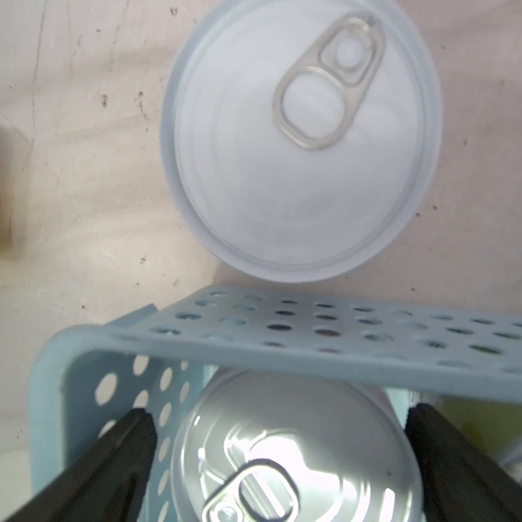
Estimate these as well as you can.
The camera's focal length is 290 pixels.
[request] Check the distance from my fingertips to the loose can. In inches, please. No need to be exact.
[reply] About 3 inches.
